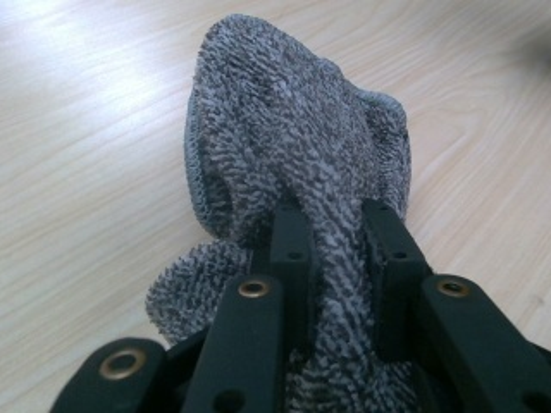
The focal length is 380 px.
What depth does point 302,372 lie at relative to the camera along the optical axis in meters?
0.078

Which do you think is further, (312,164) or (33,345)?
(33,345)

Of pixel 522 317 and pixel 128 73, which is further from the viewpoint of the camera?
pixel 128 73

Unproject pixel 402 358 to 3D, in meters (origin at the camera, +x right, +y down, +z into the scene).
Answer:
(0.028, 0.033, 0.079)

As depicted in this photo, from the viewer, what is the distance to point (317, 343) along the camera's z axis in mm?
79

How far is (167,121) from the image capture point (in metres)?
0.219

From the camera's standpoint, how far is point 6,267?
0.160 m

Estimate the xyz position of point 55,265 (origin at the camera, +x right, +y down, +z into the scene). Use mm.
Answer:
(-92, 25, 162)

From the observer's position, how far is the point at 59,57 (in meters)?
0.249

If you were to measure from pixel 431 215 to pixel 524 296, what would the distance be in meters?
0.056

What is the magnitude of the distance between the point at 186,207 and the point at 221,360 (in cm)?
13.5

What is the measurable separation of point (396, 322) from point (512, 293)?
12.2 centimetres

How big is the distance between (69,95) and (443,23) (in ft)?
0.979

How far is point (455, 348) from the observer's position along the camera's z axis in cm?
5.6

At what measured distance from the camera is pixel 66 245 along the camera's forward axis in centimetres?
16.8

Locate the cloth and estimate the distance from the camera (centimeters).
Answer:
[293,162], 9.5 centimeters

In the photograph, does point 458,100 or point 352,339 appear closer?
point 352,339

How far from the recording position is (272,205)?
3.89 inches
